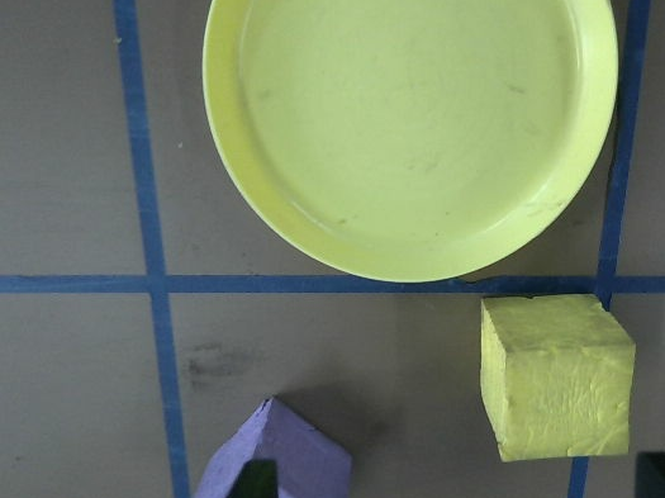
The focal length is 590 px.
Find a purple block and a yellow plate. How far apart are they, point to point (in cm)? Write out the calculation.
Purple block: pixel (313, 465), depth: about 31.0 cm
Yellow plate: pixel (409, 99), depth: about 27.9 cm
Offset across the image: about 19.3 cm
Depth offset = 31.0 - 27.9 = 3.1 cm
Straight-line distance = sqrt(offset across the image^2 + depth offset^2) = sqrt(19.3^2 + 3.1^2) = 19.5 cm
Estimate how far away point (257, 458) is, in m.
0.28
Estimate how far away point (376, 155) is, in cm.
28.6
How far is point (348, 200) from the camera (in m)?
0.29
